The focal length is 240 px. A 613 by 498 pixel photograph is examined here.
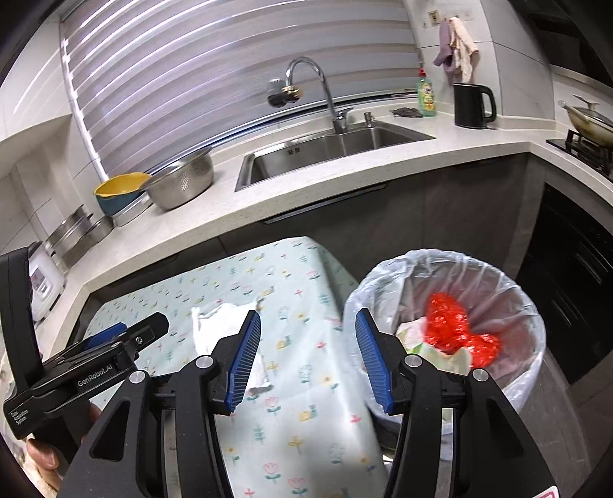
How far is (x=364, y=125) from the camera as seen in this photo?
0.842 metres

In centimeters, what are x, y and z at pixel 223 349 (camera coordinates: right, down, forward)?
(-3.4, 3.7, 8.6)

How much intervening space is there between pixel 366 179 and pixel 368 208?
79mm

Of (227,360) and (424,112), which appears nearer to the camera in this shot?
(227,360)

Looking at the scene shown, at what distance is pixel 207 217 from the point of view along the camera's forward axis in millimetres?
486

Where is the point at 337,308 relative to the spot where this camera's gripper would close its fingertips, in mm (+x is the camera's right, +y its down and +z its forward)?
(38, 31, 185)

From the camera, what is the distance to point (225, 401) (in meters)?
0.064

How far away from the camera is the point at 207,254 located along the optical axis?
521 millimetres

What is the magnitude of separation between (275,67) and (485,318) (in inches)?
42.73

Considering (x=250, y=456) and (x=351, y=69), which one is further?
(x=351, y=69)

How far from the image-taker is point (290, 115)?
2.957 ft

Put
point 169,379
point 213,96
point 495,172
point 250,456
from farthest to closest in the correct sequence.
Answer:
point 213,96
point 495,172
point 250,456
point 169,379

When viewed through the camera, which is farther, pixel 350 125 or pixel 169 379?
pixel 350 125

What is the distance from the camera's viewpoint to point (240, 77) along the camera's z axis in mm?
749

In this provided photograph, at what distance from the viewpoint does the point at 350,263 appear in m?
0.627

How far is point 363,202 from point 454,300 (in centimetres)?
29.7

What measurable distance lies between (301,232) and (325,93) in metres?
0.584

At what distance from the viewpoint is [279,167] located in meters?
0.895

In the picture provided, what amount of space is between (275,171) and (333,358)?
80.9 cm

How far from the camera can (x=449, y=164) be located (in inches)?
18.83

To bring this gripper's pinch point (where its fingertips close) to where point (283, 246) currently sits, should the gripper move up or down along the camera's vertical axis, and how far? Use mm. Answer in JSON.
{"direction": "up", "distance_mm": 58}

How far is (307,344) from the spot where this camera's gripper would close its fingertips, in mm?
156

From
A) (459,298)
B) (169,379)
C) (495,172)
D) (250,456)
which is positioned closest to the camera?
(169,379)

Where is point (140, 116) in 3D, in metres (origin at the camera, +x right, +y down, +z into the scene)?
(-0.749, -0.630, 0.720)

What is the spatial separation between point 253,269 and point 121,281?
426 millimetres

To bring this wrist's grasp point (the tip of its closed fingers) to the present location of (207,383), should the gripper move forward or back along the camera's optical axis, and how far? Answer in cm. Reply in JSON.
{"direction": "back", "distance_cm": 5.9}

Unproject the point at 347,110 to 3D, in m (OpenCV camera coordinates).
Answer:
(0.154, -0.577, 0.798)
